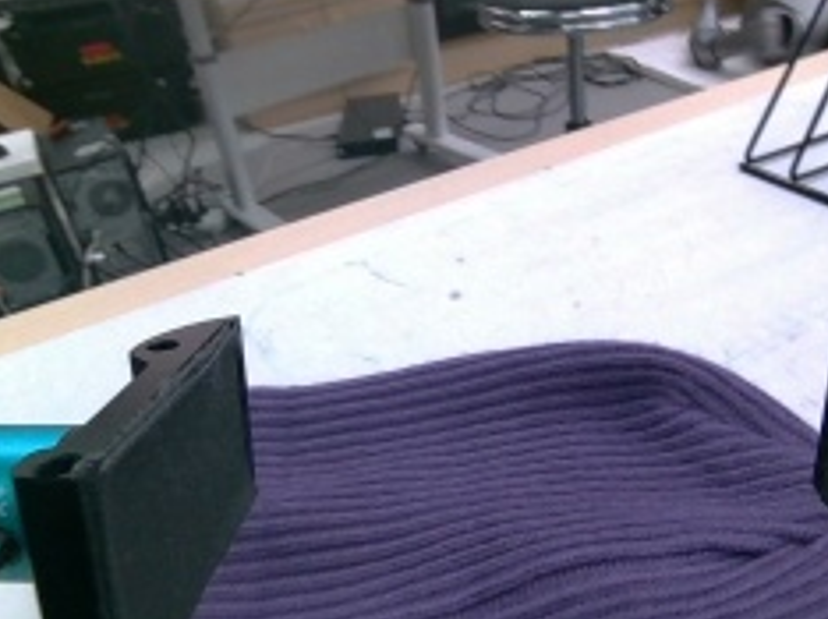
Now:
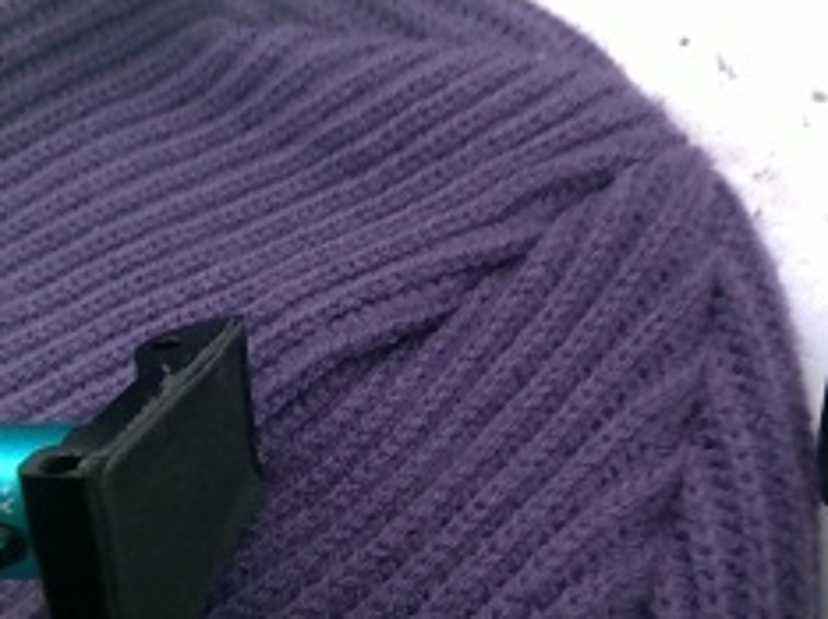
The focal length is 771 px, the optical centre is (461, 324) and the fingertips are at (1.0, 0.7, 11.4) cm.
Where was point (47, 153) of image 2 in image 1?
[549, 432]
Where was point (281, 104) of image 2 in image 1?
[688, 445]
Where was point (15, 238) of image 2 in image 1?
[510, 466]
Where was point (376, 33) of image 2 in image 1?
[744, 428]
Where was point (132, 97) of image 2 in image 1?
[604, 421]
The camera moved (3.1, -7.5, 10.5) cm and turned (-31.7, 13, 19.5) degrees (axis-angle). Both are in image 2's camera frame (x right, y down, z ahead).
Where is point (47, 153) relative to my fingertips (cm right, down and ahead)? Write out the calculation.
In image 1: (549, 432)
Lens distortion: small
Without the rotation = (549, 432) rotated by (31.7, -13, -19.5) degrees = (327, -16)
Shift in x = 327 - 47 = 280 px
Pixels from centre = 327 - 461 = -134 px
Depth = (focal length · move right - pixels from centre · move ahead) / shift = (771 · 3.1 - (-134) · 10.5) / 280 = (2390.1 - (-1407)) / 280 = 3797.1 / 280 = 13.6 cm
Right of the camera = (x - centre x) · depth / focal length = (47 - 461) · 13.6 / 771 = -7.3 cm
Down from the camera = (y - centre y) · depth / focal length = (153 - 324) · 13.6 / 771 = -3.0 cm
From the fingertips = (right, down, depth) - fingertips = (-7.3, -3.0, 13.6) - (1.0, 0.7, 11.4) = (-8.3, -3.7, 2.2) cm
Is that point where the fingertips would close? no
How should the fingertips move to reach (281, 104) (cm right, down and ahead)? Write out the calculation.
In image 1: (688, 445)
Lens distortion: small
Without the rotation = (688, 445) rotated by (31.7, -13, -19.5) degrees = (470, -49)
Shift in x = 470 - 281 = 189 px
Pixels from centre = 470 - 461 = 9 px
Depth = (focal length · move right - pixels from centre · move ahead) / shift = (771 · 3.1 - 9 · 10.5) / 189 = (2390.1 - 94.5) / 189 = 2295.6 / 189 = 12.1 cm
Right of the camera = (x - centre x) · depth / focal length = (281 - 461) · 12.1 / 771 = -2.8 cm
Down from the camera = (y - centre y) · depth / focal length = (104 - 324) · 12.1 / 771 = -3.5 cm
From the fingertips = (right, down, depth) - fingertips = (-2.8, -3.5, 12.1) - (1.0, 0.7, 11.4) = (-3.8, -4.2, 0.7) cm
Is that point where the fingertips would close? no
